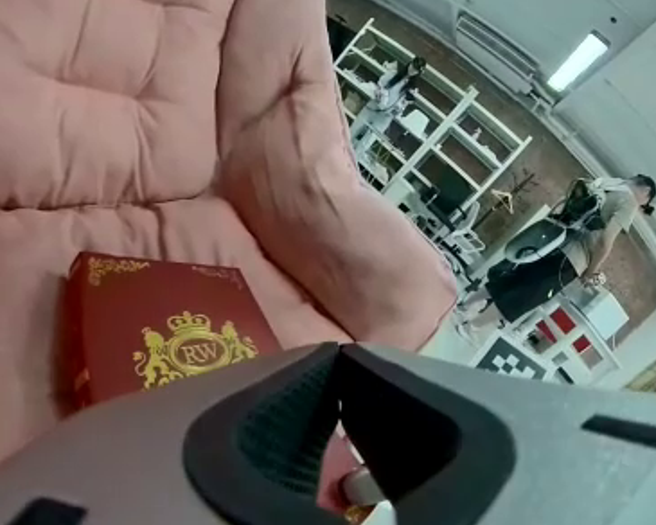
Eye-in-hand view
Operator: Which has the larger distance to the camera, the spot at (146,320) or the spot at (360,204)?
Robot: spot at (360,204)
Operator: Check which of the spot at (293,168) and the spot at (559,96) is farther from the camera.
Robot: spot at (559,96)
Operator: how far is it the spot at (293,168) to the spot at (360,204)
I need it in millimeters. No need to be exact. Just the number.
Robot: 104
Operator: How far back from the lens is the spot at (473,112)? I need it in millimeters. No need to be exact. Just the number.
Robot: 3086
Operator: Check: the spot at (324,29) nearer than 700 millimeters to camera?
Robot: Yes
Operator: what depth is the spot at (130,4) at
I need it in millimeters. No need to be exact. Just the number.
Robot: 204
